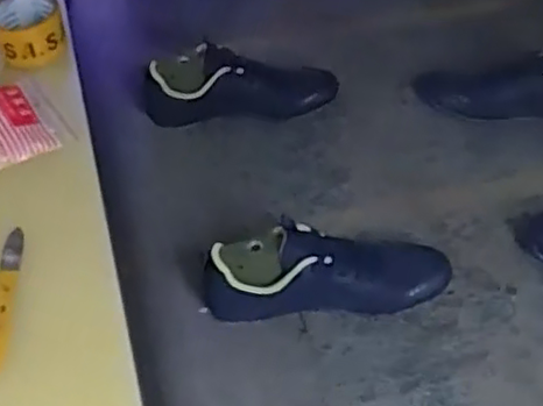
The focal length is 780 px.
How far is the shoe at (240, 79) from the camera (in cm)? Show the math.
Edge pixels: (142, 90), (335, 75)
Real size across the view ≈ 24.6 cm
Apparent size = √((335 − 142)² + (90 − 75)²) = 194 px
Distance from the camera = focal length × real size / apparent size = 780 × 24.6 / 194 = 98.9 cm
